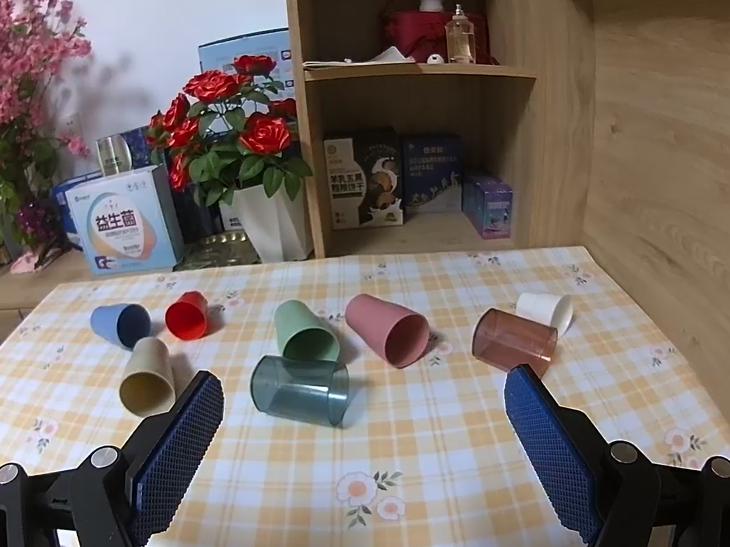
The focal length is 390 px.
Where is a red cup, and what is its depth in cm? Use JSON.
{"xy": [406, 343], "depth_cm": 49.6}
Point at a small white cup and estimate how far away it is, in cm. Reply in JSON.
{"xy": [554, 311], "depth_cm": 46.3}
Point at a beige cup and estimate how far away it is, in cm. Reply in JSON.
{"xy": [147, 368], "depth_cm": 39.3}
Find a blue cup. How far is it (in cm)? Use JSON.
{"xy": [120, 326], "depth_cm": 49.8}
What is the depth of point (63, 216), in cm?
96.4
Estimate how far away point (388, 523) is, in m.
0.293
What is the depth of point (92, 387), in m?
0.450
